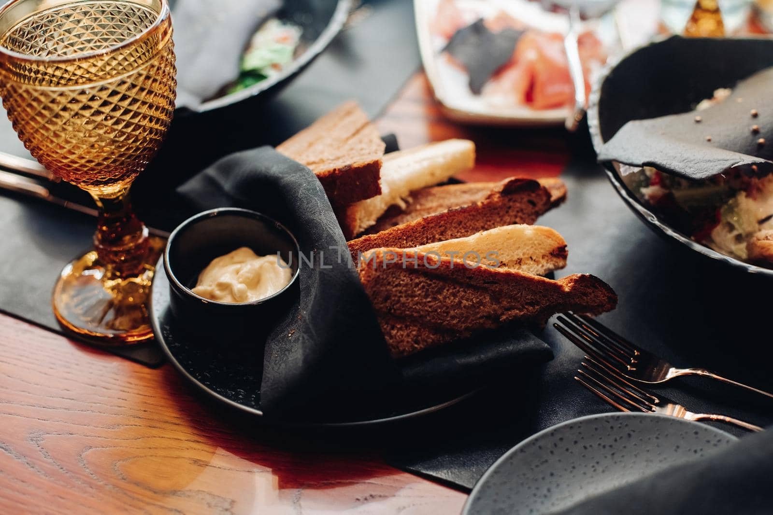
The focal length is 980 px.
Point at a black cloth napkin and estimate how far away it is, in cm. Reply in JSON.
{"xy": [336, 304], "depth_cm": 47.0}
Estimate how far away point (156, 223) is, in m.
0.611
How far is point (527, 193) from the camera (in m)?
0.560
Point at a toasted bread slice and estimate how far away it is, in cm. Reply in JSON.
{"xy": [465, 297], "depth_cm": 49.3}
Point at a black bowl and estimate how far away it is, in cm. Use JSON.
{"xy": [215, 244], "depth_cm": 54.2}
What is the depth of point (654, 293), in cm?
56.6
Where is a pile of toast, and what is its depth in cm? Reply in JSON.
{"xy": [441, 236], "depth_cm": 54.3}
